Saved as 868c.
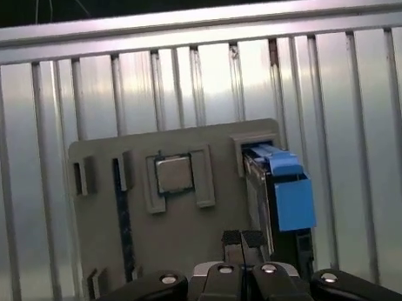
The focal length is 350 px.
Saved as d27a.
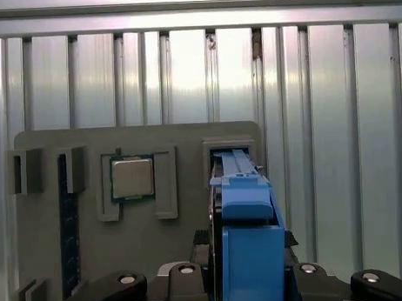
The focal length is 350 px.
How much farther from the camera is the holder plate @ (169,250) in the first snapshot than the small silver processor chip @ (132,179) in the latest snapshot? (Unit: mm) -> 56
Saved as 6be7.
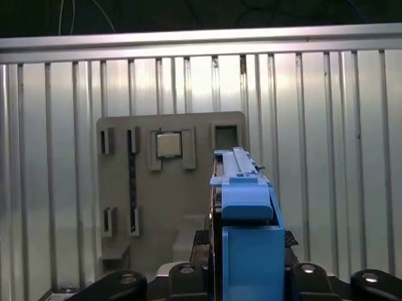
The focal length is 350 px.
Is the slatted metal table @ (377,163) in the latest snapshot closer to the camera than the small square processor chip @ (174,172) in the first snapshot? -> Nope
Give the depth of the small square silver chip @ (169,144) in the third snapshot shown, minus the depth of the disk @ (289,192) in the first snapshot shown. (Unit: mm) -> 285
